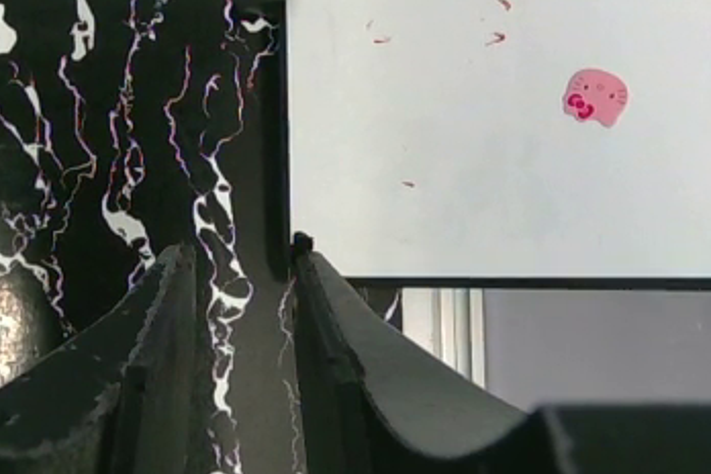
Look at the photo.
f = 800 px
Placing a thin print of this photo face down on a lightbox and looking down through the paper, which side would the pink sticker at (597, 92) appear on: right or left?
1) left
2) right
1) left
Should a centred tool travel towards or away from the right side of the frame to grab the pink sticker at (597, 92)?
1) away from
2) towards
2) towards
